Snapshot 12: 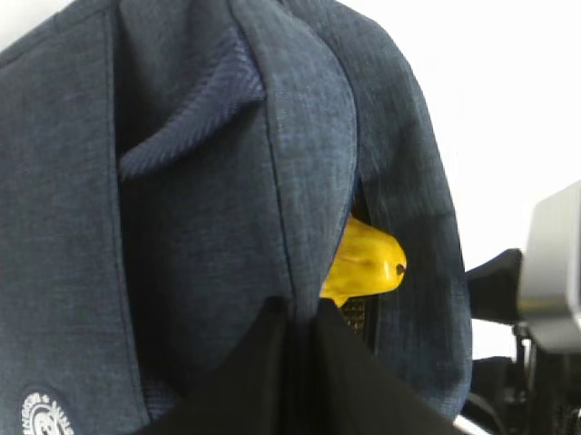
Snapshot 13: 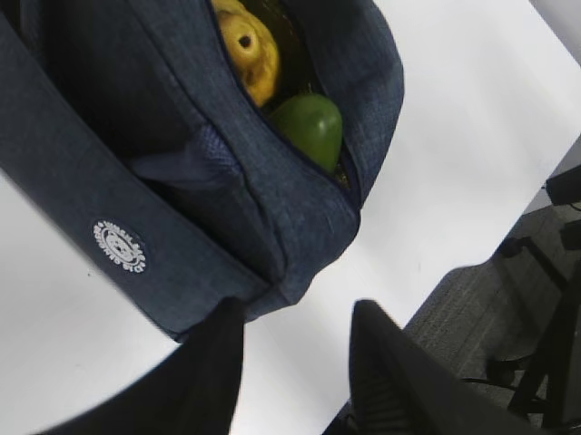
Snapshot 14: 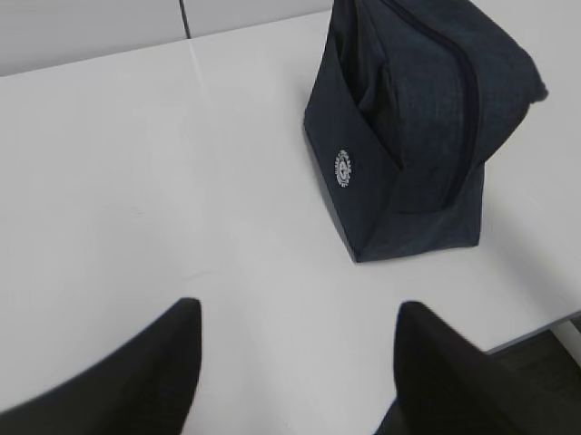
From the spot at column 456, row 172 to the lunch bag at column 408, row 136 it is 2.0 inches.
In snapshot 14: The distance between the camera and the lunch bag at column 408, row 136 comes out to 12.3 inches.
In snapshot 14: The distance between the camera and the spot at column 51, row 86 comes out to 23.9 inches.
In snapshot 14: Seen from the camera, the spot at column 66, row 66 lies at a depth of 25.0 inches.
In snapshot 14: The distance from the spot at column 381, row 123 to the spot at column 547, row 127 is 10.9 inches.
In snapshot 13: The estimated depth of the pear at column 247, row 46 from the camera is 8.3 inches.
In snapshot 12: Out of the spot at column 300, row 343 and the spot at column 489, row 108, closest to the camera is the spot at column 300, row 343.
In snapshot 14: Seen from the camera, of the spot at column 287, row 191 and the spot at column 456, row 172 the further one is the spot at column 287, row 191.
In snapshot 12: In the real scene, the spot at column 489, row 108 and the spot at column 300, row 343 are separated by 18.1 inches, point to point.
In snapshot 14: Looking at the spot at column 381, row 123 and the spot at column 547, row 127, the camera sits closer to the spot at column 381, row 123.
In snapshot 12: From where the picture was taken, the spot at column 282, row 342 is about 3.6 inches away.
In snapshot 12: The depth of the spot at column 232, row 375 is 3.1 inches.
